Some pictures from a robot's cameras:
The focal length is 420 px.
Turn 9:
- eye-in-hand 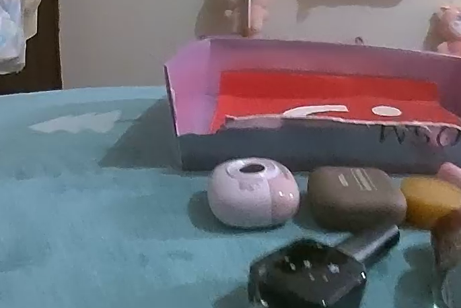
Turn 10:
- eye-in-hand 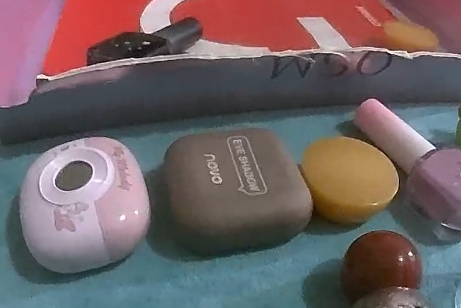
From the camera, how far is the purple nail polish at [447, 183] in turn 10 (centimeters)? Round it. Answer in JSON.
{"value_cm": 15}
